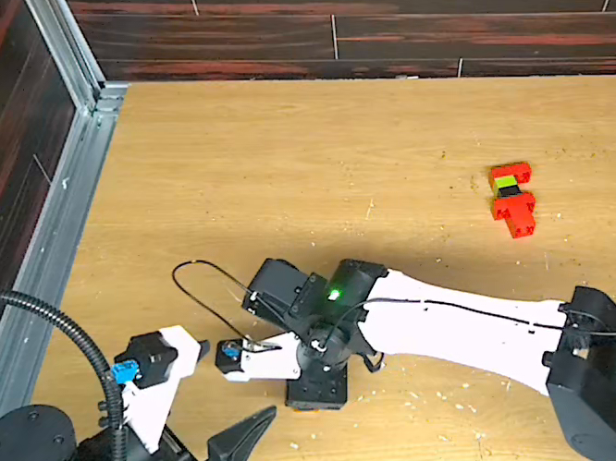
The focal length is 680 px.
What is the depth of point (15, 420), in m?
0.458
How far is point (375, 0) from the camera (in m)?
1.105
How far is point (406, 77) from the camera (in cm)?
125.5
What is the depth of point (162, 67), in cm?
123.0
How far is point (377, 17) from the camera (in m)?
1.130
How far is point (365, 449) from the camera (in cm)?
83.8
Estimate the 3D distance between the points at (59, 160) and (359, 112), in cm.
52.9
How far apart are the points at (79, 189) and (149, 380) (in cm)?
70.9
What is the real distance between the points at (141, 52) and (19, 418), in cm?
86.7
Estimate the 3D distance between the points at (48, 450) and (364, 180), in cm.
70.9
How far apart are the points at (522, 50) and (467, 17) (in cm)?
13.5
